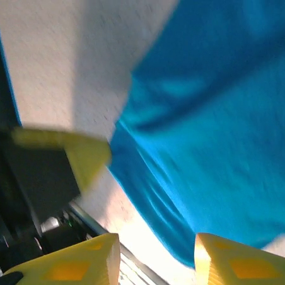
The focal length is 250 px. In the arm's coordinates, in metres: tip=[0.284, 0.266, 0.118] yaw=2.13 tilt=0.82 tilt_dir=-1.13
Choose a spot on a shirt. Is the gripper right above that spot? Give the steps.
Shirt: at (247, 114)
Spot straight below the gripper: (266, 170)
Error right in the picture ~ -0.016 m
Error up in the picture ~ 0.033 m
Picture right, in the arm's axes = (cos(yaw), sin(yaw)) = (cos(2.13), sin(2.13)) = (-0.531, 0.848)
Picture up, in the arm's axes = (-sin(yaw), cos(yaw)) = (-0.848, -0.531)
Move = error right * picture right + error up * picture up = -0.016 * (-0.531, 0.848) + 0.033 * (-0.848, -0.531) = (-0.019, -0.031) m
Goal = tip + move = (0.284, 0.266) + (-0.019, -0.031) = (0.265, 0.235) m
Length of the move = sqrt((-0.019)**2 + (-0.031)**2) = 0.036 m
Lined up (within 0.02 m)? 0.036 >= 0.02, so no
